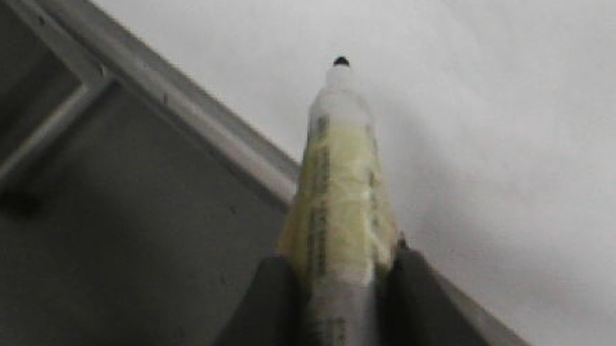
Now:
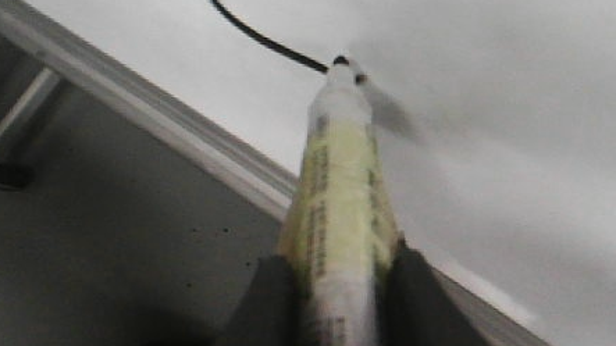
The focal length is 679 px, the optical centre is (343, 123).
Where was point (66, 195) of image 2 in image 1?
[71, 229]
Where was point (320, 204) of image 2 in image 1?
moved
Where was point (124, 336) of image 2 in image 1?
out of view
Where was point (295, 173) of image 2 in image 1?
hidden
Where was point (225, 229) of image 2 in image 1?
[224, 279]
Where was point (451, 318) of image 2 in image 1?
on the gripper
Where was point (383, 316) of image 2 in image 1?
on the gripper
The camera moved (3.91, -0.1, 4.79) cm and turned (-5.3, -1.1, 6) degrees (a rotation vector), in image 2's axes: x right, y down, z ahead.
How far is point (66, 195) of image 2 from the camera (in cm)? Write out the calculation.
In image 1: (71, 229)
Lens distortion: small
Without the rotation = (71, 229) rotated by (5.3, 1.1, -6) degrees = (98, 192)
Disparity in x = 98 - 66 = 32 px
Pixels from centre = 98 - 343 = -245 px
Depth = (focal length * move right - pixels from centre * move ahead) / disparity = (679 * 3.91 - (-245) * 4.79) / 32 = (2654.89 - (-1173.55)) / 32 = 3828.44 / 32 = 119.6 cm
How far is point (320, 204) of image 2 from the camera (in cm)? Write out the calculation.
In image 1: it moved, so can't triangulate
Depth by eye ≈ 12.5 cm
